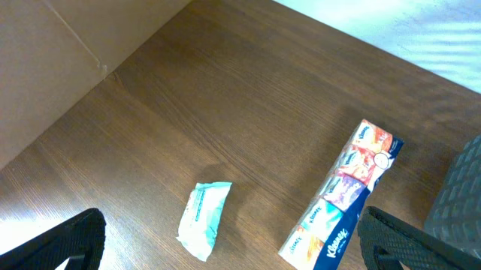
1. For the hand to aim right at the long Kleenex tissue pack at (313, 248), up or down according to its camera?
down
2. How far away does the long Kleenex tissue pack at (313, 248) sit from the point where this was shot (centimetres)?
roughly 34.7 cm
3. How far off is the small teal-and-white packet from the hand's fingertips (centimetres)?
roughly 31.5 cm
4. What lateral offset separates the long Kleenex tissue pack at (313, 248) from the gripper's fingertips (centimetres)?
right 10.3 cm
